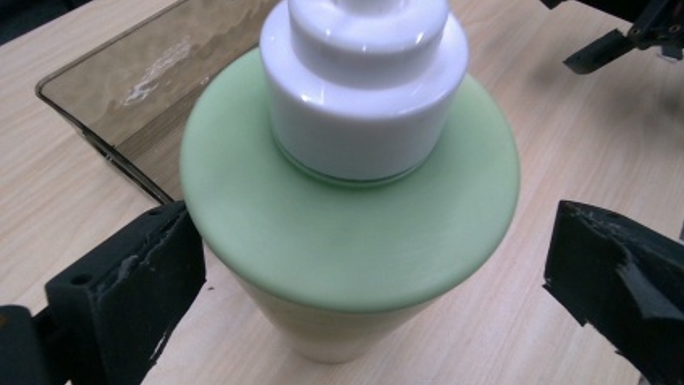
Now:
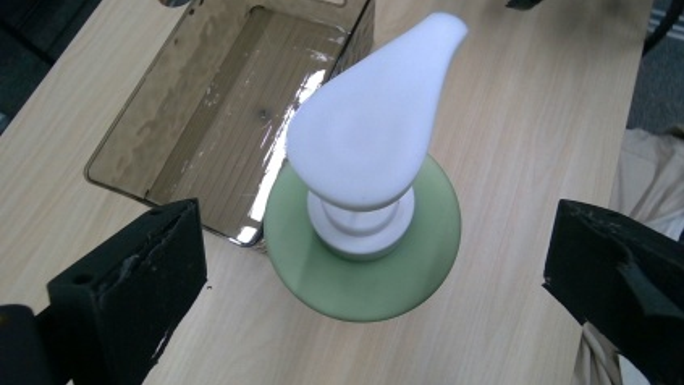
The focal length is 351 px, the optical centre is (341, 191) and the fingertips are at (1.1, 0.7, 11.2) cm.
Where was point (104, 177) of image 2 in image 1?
[64, 101]
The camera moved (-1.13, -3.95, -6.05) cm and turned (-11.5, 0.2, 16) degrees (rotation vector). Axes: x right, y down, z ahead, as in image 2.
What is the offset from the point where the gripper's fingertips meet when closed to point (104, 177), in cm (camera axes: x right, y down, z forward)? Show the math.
Match in image 1: (64, 101)
Lens distortion: small
Without the rotation = (64, 101) rotated by (11.5, -0.2, -16) degrees = (23, 109)
Disparity in x = 23 − 104 = -81 px
Pixels from centre = 23 − 341 = -318 px
Depth = (focal length × move right − pixels from centre × move ahead) ÷ disparity = (351 × (-1.13) − (-318) × (-6.05)) ÷ (-81) = (-396.63 − 1923.9) ÷ (-81) = -2320.53 ÷ (-81) = 28.6 cm
Right of the camera ≈ -19.5 cm
Down from the camera ≈ -1.2 cm
From the fingertips = (right, down, depth) − fingertips = (-19.5, -1.2, 28.6) − (1.1, 0.7, 11.2) = (-20.6, -1.9, 17.4) cm
Is that point where the fingertips would close? no
